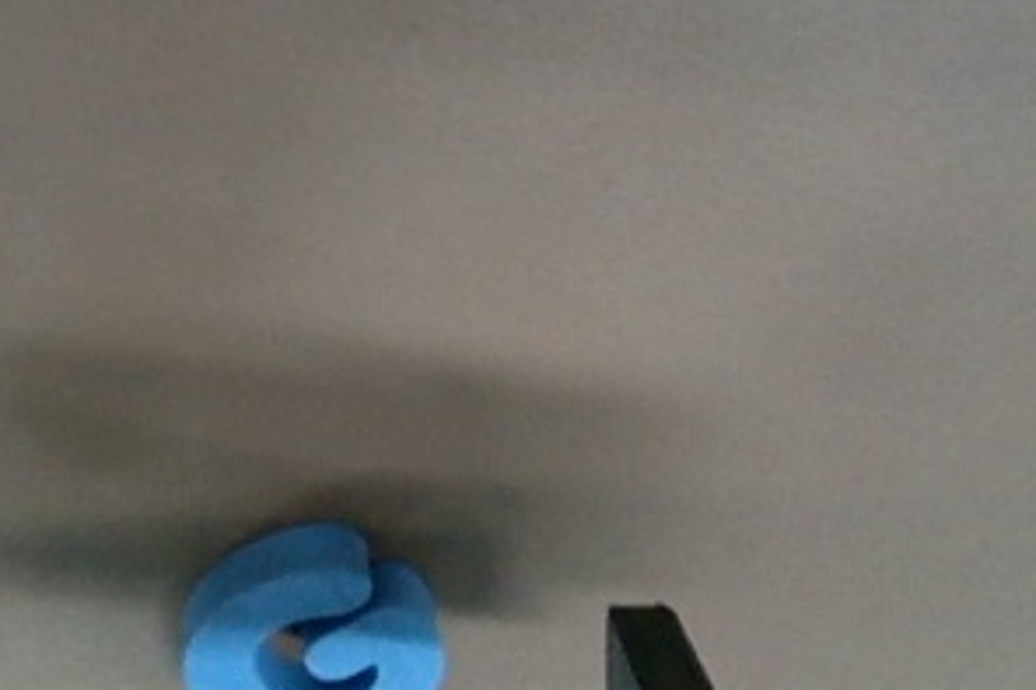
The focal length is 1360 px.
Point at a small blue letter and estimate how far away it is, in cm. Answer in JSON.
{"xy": [309, 639], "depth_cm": 16.7}
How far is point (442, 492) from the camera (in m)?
0.167
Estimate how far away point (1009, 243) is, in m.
0.155
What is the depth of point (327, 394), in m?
0.159
